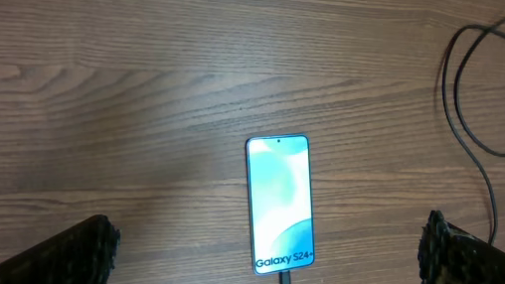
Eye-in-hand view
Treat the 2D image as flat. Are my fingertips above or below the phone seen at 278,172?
Below.
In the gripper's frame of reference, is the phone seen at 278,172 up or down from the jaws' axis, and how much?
Down by 14.8 cm.
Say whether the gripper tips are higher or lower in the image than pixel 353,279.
Higher.
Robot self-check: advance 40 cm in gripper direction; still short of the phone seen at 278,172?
No.
